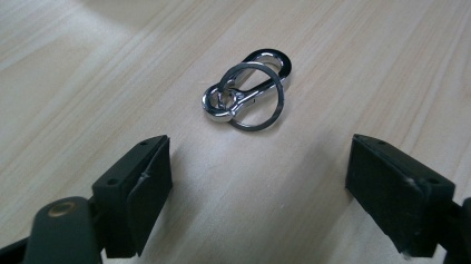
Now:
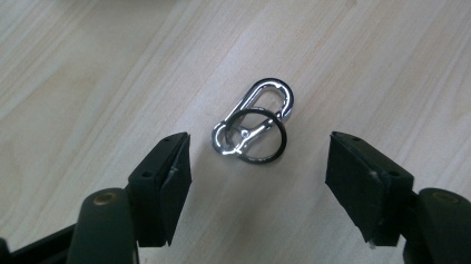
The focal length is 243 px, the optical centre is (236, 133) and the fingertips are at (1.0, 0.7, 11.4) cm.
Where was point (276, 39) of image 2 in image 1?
[274, 20]
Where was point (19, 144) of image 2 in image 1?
out of view
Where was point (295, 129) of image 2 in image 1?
[294, 100]
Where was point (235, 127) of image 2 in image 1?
[228, 89]
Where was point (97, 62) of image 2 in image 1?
[97, 34]
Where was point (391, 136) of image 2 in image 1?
[400, 110]
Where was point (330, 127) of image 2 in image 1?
[331, 100]
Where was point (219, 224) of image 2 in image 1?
[205, 198]
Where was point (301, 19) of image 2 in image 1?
[298, 5]
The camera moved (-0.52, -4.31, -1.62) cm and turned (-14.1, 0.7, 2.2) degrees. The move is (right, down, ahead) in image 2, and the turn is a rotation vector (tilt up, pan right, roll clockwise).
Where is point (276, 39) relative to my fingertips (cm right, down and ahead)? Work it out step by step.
Same point in image 1: (274, 20)
Lens distortion: small
Corrected for the turn = (274, 20) rotated by (14.1, -0.7, -2.2) degrees = (271, -65)
Shift in y = -65 - 39 = -104 px
Pixels from centre = -65 - 133 = -198 px
Depth = (focal length × move down - pixels from centre × move ahead) / shift = (243 × (-4.31) - (-198) × (-1.62)) / (-104) = (-1047.33 - 320.76) / (-104) = -1368.09 / (-104) = 13.2 cm
Right of the camera = (x - centre x) × depth / focal length = (276 - 236) × 13.2 / 243 = 2.2 cm
Down from the camera = (y - centre y) × depth / focal length = (39 - 133) × 13.2 / 243 = -5.1 cm
From the fingertips = (right, down, depth) - fingertips = (2.2, -5.1, 13.2) - (1.0, 0.7, 11.4) = (1.2, -5.8, 1.8) cm
If I closed now, would that point be between the fingertips? no
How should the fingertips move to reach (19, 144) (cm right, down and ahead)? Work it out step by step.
Same point in image 1: out of view, so can't triangulate
Depth ≈ 12.4 cm
Right of the camera = (x - centre x) × depth / focal length = (19 - 236) × 12.4 / 243 = -11.1 cm
Down from the camera = (y - centre y) × depth / focal length = (144 - 133) × 12.4 / 243 = 0.6 cm
From the fingertips = (right, down, depth) - fingertips = (-11.1, 0.6, 12.4) - (1.0, 0.7, 11.4) = (-12.1, -0.1, 1.0) cm
If I closed now, would that point be between the fingertips? no
